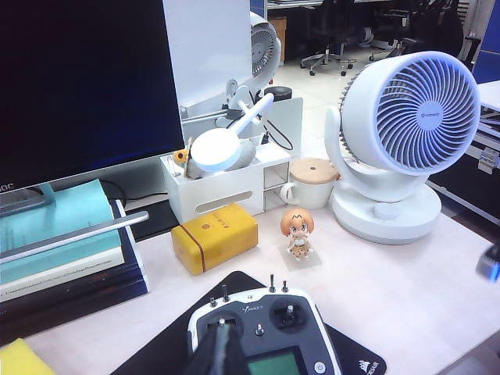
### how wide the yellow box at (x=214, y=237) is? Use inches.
around 3.6 inches

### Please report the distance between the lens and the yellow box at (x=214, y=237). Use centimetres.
around 59.9 centimetres

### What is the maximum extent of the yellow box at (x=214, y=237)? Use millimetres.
around 150 millimetres

